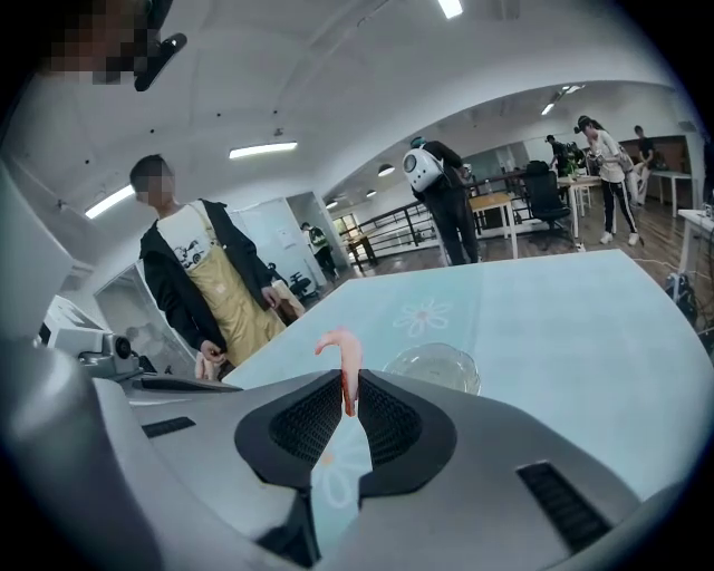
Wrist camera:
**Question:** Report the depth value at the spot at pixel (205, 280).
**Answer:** 2 ft.

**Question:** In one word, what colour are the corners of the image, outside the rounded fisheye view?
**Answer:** Black

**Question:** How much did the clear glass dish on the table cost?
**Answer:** I can't tell what the dish cost from the photo.

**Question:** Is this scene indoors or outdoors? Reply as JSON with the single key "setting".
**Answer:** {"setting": "indoors"}

